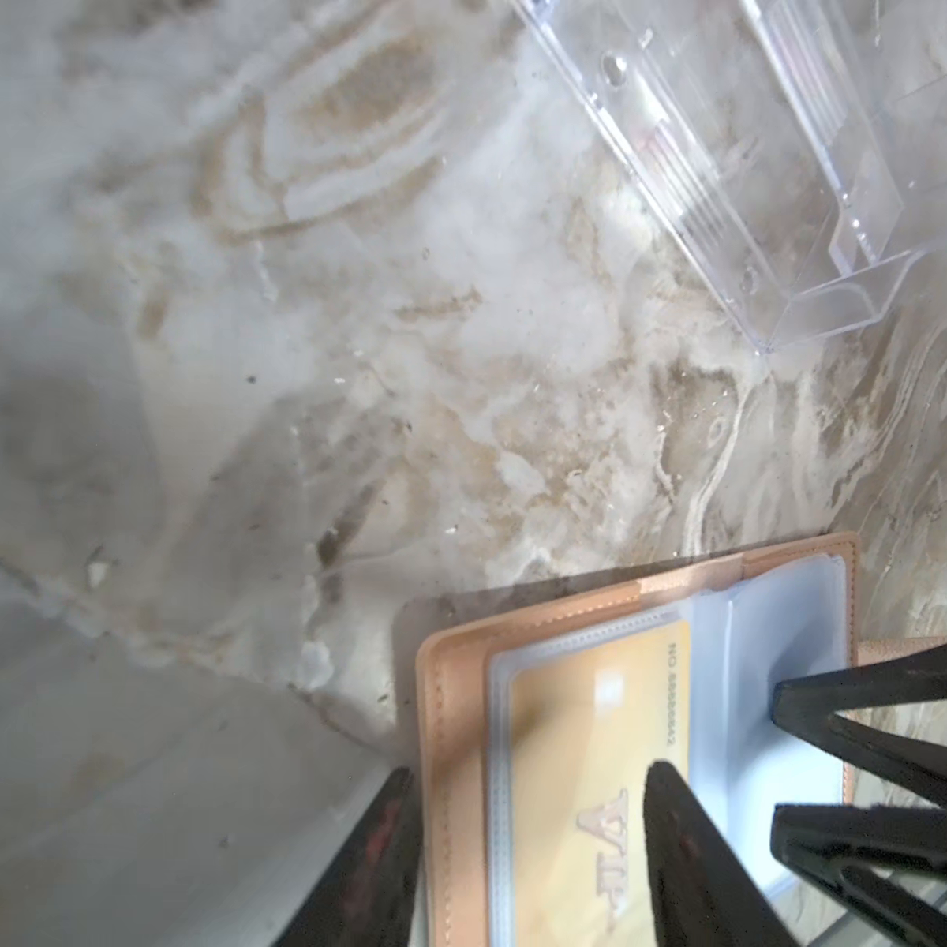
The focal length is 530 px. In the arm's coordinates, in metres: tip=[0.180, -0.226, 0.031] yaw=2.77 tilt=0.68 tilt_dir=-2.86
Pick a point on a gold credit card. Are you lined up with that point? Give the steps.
Gold credit card: at (571, 739)
Where the gripper would land if lowered vertically: (479, 758)
Offset right in the picture ≈ 0.024 m
Offset up in the picture ≈ -0.003 m
Picture right, in the arm's axes = (cos(yaw), sin(yaw)) = (cos(2.77), sin(2.77)) = (-0.932, 0.363)
Picture up, in the arm's axes = (-sin(yaw), cos(yaw)) = (-0.363, -0.932)
Move = offset right * picture right + offset up * picture up = 0.024 * (-0.932, 0.363) + (-0.003) * (-0.363, -0.932) = (-0.021, 0.012) m
Goal = tip + move = (0.180, -0.226) + (-0.021, 0.012) = (0.159, -0.214) m
Length of the move = sqrt((-0.021)^2 + 0.012^2) = 0.024 m
Lined up (within 0.02 m)? 0.024 >= 0.02, so no
